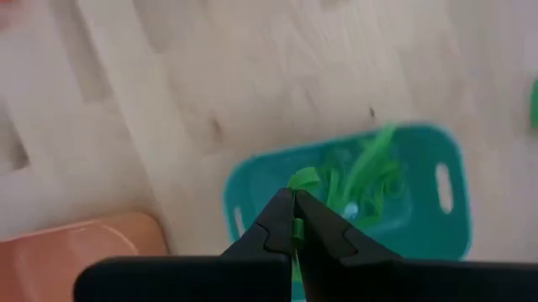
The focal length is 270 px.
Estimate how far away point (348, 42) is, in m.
0.22
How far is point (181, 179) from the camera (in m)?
0.24
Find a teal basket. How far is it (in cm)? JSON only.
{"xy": [420, 226], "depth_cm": 21.2}
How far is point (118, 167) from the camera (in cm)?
23.7
